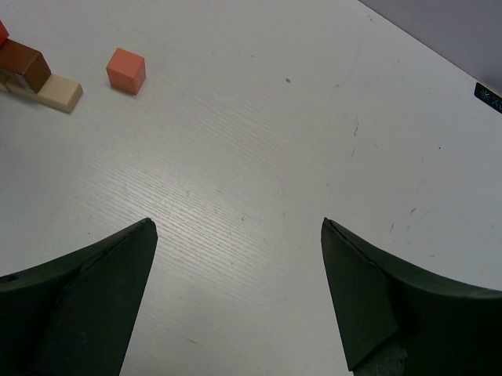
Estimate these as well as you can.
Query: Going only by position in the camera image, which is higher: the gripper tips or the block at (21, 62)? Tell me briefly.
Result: The block at (21, 62) is higher in the camera image.
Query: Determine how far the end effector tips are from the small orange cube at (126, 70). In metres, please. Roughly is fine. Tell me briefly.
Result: approx 0.25 m
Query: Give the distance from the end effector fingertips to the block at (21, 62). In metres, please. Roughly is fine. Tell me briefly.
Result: About 0.27 m from the block at (21, 62).
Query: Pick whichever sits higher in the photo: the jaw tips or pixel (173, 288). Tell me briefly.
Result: The jaw tips are higher in the photo.
